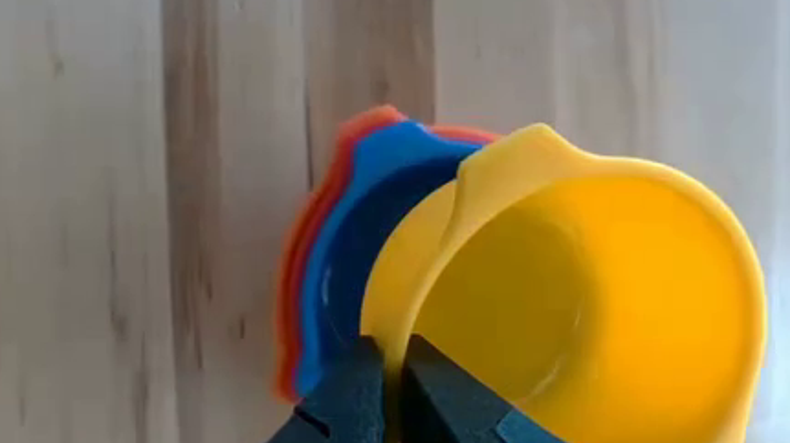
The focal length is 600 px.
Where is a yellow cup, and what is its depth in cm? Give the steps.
Location: (567, 266)
Opposite edges: (389, 239), (762, 353)
Size in pixels = √((762 − 389)² + (353 − 239)²) = 390 px
True size ≈ 8.2 cm
Distance = focal length × true size / size in pixels = 600 × 8.2 / 390 = 12.6 cm
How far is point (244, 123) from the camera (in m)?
0.19
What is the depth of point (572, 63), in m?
0.21
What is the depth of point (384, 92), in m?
0.20
